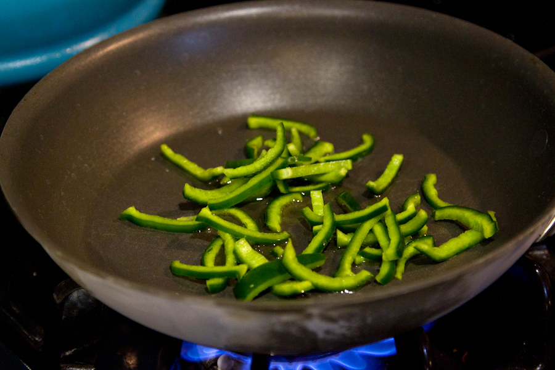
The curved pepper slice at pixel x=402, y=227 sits 0.404 meters from the camera.
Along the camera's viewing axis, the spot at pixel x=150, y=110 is 0.493 meters out.
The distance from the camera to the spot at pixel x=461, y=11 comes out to 0.513 meters.
